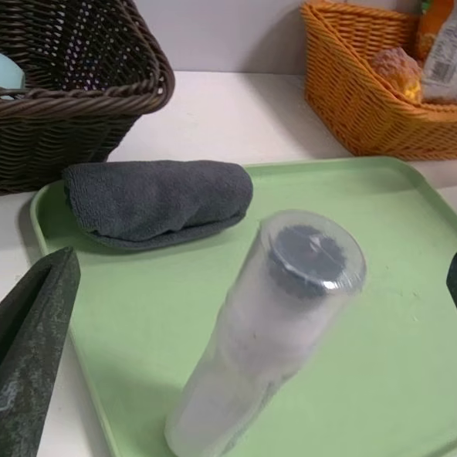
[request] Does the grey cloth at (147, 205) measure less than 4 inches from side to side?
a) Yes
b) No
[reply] a)
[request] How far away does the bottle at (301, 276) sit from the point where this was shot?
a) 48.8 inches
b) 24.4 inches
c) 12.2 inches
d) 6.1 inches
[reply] d)
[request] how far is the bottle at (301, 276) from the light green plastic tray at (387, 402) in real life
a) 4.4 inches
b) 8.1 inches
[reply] b)
